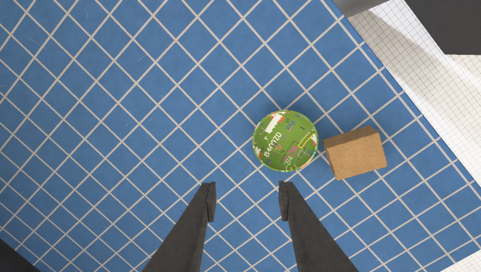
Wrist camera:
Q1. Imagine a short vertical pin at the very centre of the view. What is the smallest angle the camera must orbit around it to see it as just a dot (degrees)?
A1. 18

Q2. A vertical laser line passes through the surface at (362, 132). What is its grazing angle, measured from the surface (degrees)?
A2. 0

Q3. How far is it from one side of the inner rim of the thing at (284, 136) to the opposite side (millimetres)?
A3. 81

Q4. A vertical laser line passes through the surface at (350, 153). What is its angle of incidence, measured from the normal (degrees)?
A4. 0

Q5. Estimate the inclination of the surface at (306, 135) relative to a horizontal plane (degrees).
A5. 37

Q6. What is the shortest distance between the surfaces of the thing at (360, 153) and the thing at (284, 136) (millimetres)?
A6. 9

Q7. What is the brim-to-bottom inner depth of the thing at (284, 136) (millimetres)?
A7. 20

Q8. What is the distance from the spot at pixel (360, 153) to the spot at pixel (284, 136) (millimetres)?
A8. 98

